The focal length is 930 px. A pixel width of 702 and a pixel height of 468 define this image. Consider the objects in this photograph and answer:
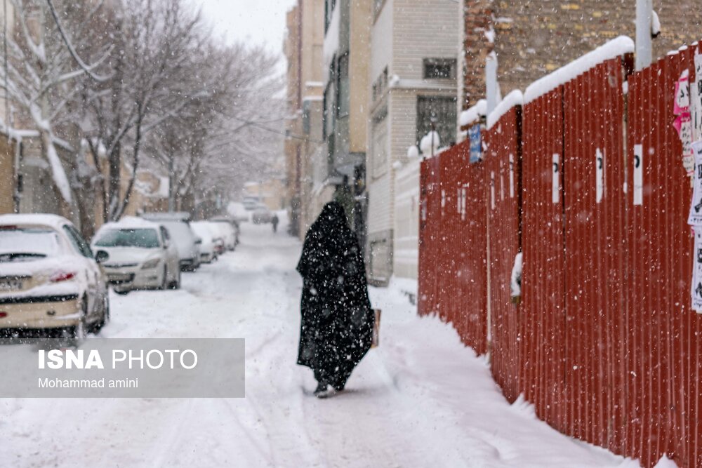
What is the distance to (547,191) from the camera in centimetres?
700

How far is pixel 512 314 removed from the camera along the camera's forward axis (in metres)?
8.07

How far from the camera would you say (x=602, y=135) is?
5840 millimetres

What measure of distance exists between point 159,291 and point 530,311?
1492 cm

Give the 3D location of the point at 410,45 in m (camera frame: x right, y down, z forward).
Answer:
(1.42, -4.54, 22.31)

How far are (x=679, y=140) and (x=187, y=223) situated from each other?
90.1 ft

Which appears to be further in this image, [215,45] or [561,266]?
[215,45]

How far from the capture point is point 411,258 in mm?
19250

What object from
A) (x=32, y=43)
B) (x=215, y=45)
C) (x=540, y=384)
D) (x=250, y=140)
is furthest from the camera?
(x=250, y=140)

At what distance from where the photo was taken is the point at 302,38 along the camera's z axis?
2950 inches

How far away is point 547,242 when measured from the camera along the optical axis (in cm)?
696

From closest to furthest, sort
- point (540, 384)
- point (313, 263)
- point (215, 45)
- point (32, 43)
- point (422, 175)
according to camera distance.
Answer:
point (540, 384), point (313, 263), point (422, 175), point (32, 43), point (215, 45)

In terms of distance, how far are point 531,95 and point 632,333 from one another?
112 inches

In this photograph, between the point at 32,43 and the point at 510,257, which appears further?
the point at 32,43

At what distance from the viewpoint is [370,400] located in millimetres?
8500

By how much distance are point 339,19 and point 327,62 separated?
5308 millimetres

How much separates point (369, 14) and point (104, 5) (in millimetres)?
8392

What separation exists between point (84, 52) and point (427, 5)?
459 inches

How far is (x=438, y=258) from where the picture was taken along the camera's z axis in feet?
44.1

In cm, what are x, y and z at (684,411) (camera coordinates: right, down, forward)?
(168, 89, 467)

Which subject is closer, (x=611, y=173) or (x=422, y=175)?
(x=611, y=173)

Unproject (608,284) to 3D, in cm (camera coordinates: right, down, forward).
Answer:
(158, 31, 570)

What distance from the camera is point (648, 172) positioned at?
5125 mm
